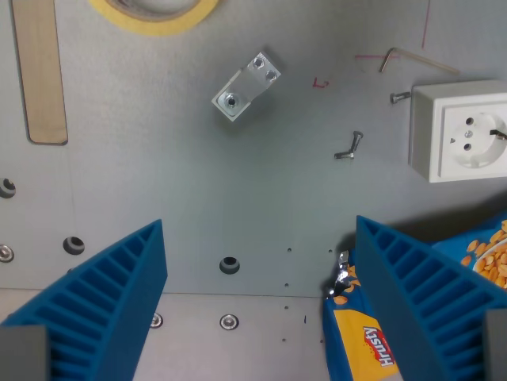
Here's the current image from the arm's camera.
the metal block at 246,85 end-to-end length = 2.1 in
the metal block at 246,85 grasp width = 0.8 in
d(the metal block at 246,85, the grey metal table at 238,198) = 4.1 in
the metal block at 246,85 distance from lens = 13.6 in
